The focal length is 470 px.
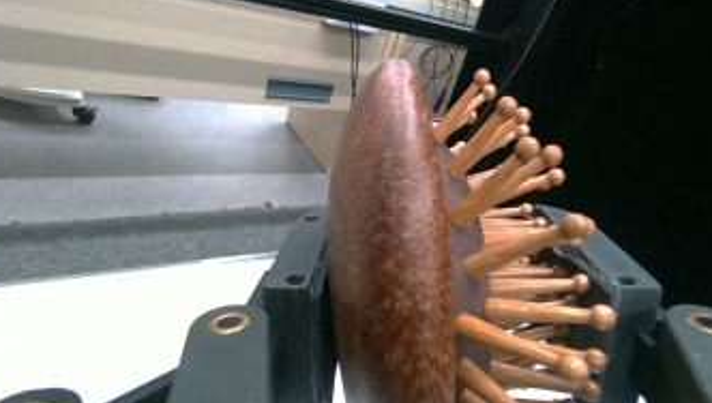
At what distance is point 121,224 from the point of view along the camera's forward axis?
129.7cm

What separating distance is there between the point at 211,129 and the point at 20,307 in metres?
1.624

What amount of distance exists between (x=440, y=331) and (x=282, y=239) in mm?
1400

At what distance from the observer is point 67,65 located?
1134mm

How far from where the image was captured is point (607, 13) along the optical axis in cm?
120.7

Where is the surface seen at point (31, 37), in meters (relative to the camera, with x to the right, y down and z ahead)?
(-0.702, -0.355, 1.072)

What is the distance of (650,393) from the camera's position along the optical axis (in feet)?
0.234

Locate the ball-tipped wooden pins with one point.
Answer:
(526, 239)

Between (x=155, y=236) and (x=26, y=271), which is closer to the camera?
(x=26, y=271)

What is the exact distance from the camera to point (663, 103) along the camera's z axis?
1.112 metres

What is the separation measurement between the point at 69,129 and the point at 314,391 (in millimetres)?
1795

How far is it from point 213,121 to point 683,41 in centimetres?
160.0

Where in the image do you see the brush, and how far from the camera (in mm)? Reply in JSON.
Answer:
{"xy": [397, 281], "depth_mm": 65}

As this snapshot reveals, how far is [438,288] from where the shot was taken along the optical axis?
6.5 centimetres

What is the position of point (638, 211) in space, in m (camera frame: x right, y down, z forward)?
(0.760, 0.026, 1.195)

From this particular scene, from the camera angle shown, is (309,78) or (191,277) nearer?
(191,277)

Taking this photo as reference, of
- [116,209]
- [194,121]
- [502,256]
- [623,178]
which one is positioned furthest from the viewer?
[194,121]

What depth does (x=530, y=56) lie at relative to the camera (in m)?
1.243

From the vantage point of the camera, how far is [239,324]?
73 millimetres
